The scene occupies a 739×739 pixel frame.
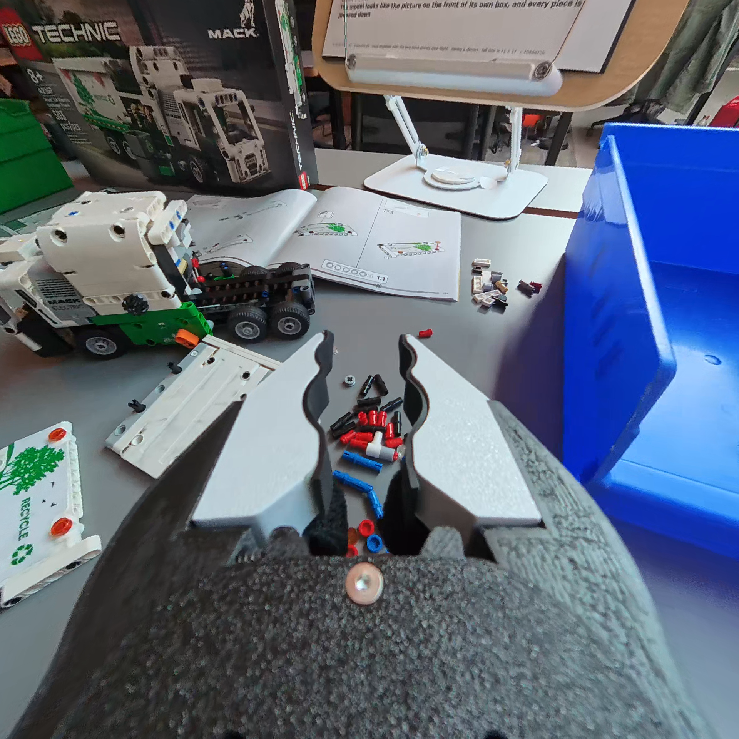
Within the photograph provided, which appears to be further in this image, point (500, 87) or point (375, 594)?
point (500, 87)

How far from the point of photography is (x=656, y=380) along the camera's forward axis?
3.71 inches

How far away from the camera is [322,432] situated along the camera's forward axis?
0.085 m

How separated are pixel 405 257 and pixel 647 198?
0.699 ft

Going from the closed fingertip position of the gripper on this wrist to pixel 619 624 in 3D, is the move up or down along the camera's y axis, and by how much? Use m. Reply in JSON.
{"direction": "down", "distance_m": 0.055}

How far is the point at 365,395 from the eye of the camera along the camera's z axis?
0.211 m

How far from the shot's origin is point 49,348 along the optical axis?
22.6cm

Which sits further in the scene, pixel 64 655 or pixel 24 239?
pixel 24 239

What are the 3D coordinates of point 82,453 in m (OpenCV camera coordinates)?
(-0.179, 0.052, 0.193)

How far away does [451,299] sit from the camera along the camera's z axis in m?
0.275

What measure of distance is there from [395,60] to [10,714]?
499mm

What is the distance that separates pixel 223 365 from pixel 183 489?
0.161 meters

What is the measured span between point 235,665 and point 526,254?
1.204ft

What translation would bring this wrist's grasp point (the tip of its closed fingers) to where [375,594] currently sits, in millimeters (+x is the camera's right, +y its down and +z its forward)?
(2, 51, -103)

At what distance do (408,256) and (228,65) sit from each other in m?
0.286

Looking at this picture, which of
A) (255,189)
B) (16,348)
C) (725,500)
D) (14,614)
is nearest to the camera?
(725,500)

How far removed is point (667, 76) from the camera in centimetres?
238.3

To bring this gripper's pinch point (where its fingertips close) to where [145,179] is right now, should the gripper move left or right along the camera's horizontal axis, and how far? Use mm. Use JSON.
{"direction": "left", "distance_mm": 332}

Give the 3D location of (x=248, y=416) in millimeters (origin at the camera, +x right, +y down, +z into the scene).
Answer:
(-34, 13, 88)

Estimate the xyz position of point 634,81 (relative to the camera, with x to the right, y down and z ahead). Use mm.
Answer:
(209, -228, 245)

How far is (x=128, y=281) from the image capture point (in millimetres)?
197

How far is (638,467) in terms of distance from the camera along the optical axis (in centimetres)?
12.3

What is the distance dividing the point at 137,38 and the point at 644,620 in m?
0.575

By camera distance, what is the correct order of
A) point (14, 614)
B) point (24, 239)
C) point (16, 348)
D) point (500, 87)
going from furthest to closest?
1. point (500, 87)
2. point (16, 348)
3. point (24, 239)
4. point (14, 614)

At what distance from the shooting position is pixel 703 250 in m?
0.278

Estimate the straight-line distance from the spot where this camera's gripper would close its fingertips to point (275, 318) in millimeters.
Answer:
109

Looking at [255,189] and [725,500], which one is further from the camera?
[255,189]
